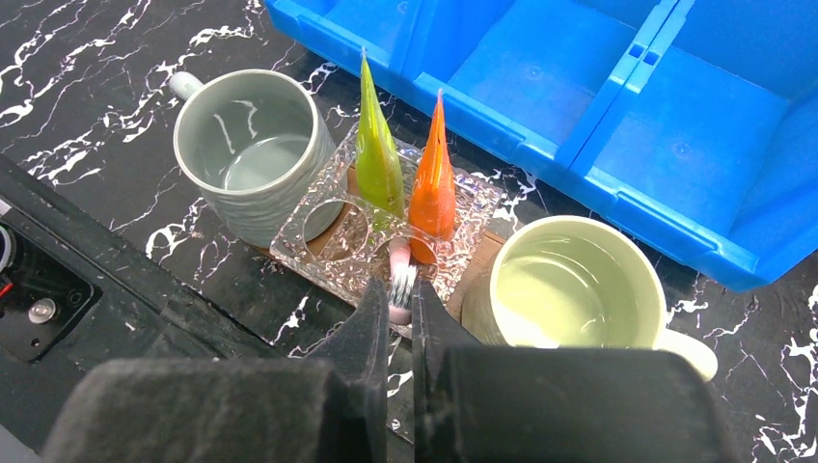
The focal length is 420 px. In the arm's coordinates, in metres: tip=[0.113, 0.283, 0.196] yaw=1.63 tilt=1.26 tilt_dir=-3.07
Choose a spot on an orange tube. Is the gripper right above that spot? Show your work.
Orange tube: pixel (433, 190)
Spot straight below the gripper: (406, 350)
Error right in the image ≈ 0.018 m
Error up in the image ≈ 0.046 m
Image right, in the arm's axes = (cos(yaw), sin(yaw)) = (cos(1.63), sin(1.63)) = (-0.059, 0.998)
Image up, in the arm's axes = (-sin(yaw), cos(yaw)) = (-0.998, -0.059)
Move = error right * image right + error up * image up = 0.018 * (-0.059, 0.998) + 0.046 * (-0.998, -0.059) = (-0.047, 0.015) m
Goal = tip + move = (0.113, 0.283) + (-0.047, 0.015) = (0.066, 0.298) m
Length of the move = sqrt((-0.047)^2 + 0.015^2) = 0.049 m
Lined up (within 0.02 m)? 0.049 >= 0.02, so no
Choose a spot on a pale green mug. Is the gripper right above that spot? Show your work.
Pale green mug: pixel (566, 293)
Spot straight below the gripper: (406, 350)
Error right in the image ≈ 0.113 m
Error up in the image ≈ 0.031 m
Image right, in the arm's axes = (cos(yaw), sin(yaw)) = (cos(1.63), sin(1.63)) = (-0.059, 0.998)
Image up, in the arm's axes = (-sin(yaw), cos(yaw)) = (-0.998, -0.059)
Move = error right * image right + error up * image up = 0.113 * (-0.059, 0.998) + 0.031 * (-0.998, -0.059) = (-0.038, 0.111) m
Goal = tip + move = (0.113, 0.283) + (-0.038, 0.111) = (0.075, 0.394) m
Length of the move = sqrt((-0.038)^2 + 0.111^2) = 0.117 m
Lined up (within 0.02 m)? 0.117 >= 0.02, so no
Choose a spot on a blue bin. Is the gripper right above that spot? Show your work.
Blue bin: pixel (694, 169)
Spot straight below the gripper: (406, 350)
Error right in the image ≈ 0.255 m
Error up in the image ≈ 0.151 m
Image right, in the arm's axes = (cos(yaw), sin(yaw)) = (cos(1.63), sin(1.63)) = (-0.059, 0.998)
Image up, in the arm's axes = (-sin(yaw), cos(yaw)) = (-0.998, -0.059)
Move = error right * image right + error up * image up = 0.255 * (-0.059, 0.998) + 0.151 * (-0.998, -0.059) = (-0.166, 0.246) m
Goal = tip + move = (0.113, 0.283) + (-0.166, 0.246) = (-0.053, 0.529) m
Length of the move = sqrt((-0.166)^2 + 0.246^2) = 0.297 m
Lined up (within 0.02 m)? 0.297 >= 0.02, so no
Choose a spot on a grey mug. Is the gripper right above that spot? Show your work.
Grey mug: pixel (254, 145)
Spot straight below the gripper: (406, 350)
Error right in the image ≈ -0.120 m
Error up in the image ≈ 0.155 m
Image right, in the arm's axes = (cos(yaw), sin(yaw)) = (cos(1.63), sin(1.63)) = (-0.059, 0.998)
Image up, in the arm's axes = (-sin(yaw), cos(yaw)) = (-0.998, -0.059)
Move = error right * image right + error up * image up = -0.120 * (-0.059, 0.998) + 0.155 * (-0.998, -0.059) = (-0.148, -0.129) m
Goal = tip + move = (0.113, 0.283) + (-0.148, -0.129) = (-0.035, 0.154) m
Length of the move = sqrt((-0.148)^2 + (-0.129)^2) = 0.196 m
Lined up (within 0.02 m)? 0.196 >= 0.02, so no
